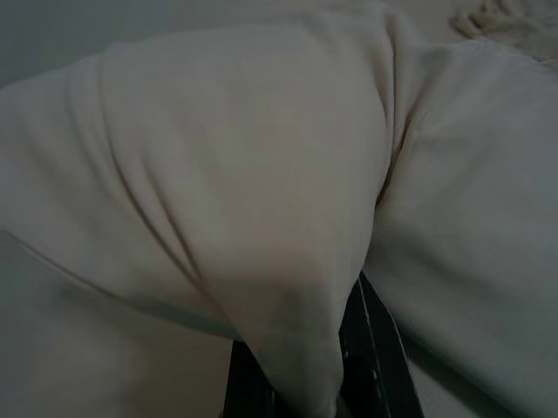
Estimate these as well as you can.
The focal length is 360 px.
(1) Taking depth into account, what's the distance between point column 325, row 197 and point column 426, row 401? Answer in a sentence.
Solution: Measured in 3D, the distance from point column 325, row 197 to point column 426, row 401 is 5.2 centimetres.
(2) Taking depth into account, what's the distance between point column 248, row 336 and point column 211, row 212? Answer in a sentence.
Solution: Measured in 3D, the distance from point column 248, row 336 to point column 211, row 212 is 2.4 centimetres.
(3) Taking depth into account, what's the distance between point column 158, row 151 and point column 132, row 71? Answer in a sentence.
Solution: Measured in 3D, the distance from point column 158, row 151 to point column 132, row 71 is 2.8 centimetres.
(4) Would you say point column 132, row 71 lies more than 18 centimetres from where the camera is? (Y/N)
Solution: N
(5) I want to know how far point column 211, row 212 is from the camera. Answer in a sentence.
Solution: From the lens, point column 211, row 212 is about 6.8 centimetres away.
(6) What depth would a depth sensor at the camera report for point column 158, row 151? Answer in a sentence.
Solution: In camera coordinates, point column 158, row 151 has a depth of 7.5 centimetres.
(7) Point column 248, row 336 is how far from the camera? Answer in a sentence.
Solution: Point column 248, row 336 is at a depth of 6.4 centimetres.
